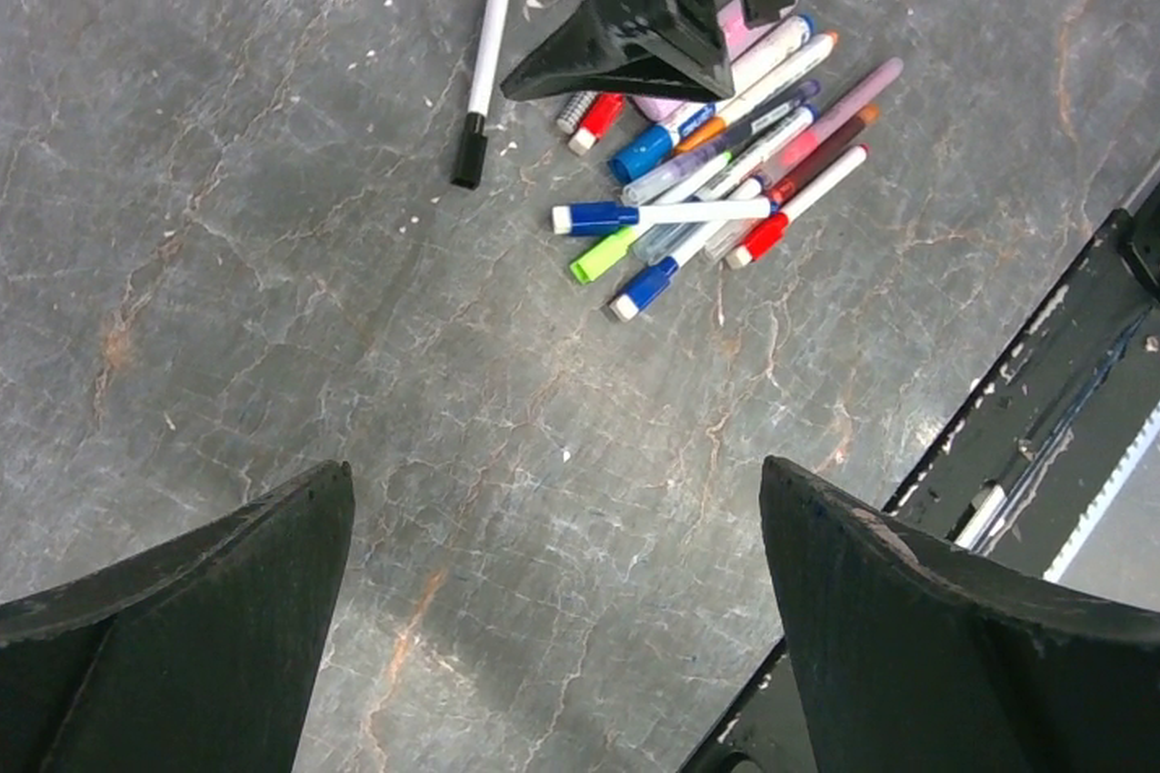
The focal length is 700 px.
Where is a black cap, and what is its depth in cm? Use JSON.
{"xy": [467, 176], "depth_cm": 32.1}
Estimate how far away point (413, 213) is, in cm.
32.3
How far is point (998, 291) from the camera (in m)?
0.43
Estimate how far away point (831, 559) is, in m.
0.11
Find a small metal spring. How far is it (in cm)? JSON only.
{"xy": [567, 122], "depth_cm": 33.6}
